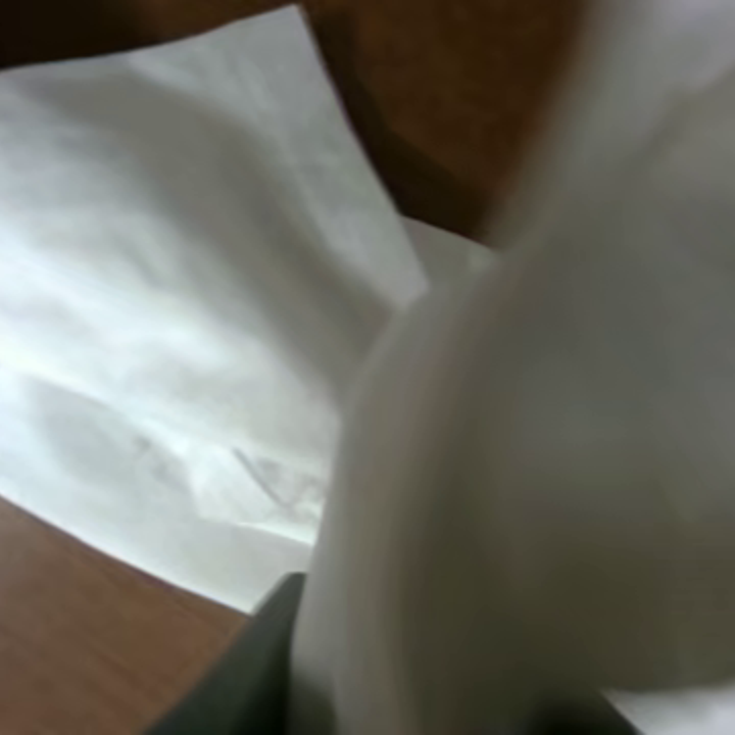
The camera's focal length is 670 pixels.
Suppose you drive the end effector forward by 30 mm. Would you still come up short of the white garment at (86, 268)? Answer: Yes.
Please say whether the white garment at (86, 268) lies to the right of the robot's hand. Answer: No.
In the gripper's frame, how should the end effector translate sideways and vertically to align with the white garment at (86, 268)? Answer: Left: 70 mm; up: 28 mm.
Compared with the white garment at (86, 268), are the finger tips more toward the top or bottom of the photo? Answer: Bottom.
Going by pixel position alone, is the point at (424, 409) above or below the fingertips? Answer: Above.
